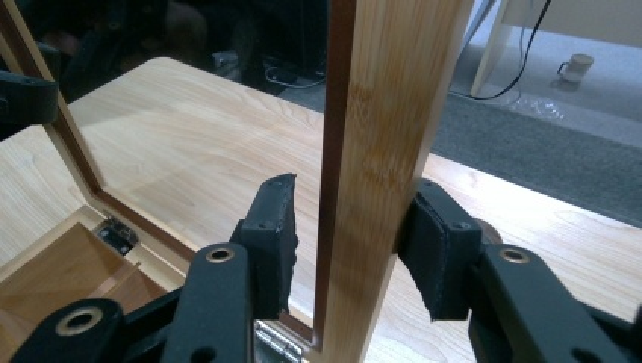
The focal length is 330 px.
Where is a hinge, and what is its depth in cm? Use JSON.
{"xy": [117, 235], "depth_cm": 22.9}
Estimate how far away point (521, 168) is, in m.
1.209
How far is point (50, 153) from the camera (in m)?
0.405
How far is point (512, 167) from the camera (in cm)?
121.9
